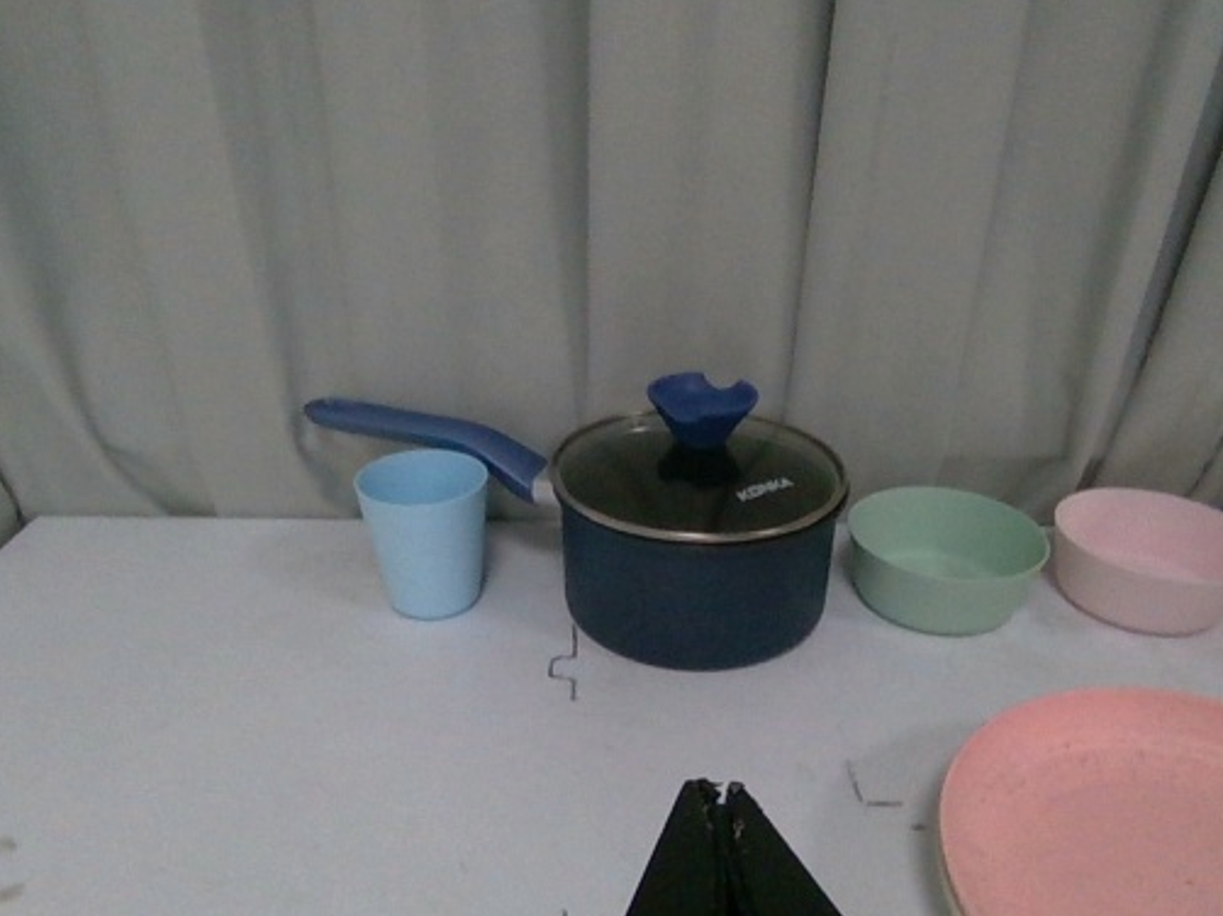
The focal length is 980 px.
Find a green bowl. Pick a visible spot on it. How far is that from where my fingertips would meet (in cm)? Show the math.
Where the fingertips would meet: at (691, 789), depth ≈ 10.2 cm
Green bowl: at (973, 539), depth ≈ 62.8 cm
Ahead = object depth - fingertip depth = 62.8 - 10.2 = 52.6 cm
Right of the fingertips ≈ 22.9 cm
Down from the fingertips ≈ -5.0 cm
Total distance = √(ahead² + right² + down²) = √(52.6² + 22.9² + (-5.0)²) = 57.6 cm
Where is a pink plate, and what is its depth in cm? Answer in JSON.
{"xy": [1168, 856], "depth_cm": 41.8}
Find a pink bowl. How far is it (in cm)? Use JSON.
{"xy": [1156, 544], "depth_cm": 62.9}
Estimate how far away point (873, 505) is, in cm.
62.6
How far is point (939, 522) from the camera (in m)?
0.637
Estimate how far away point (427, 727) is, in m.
0.507
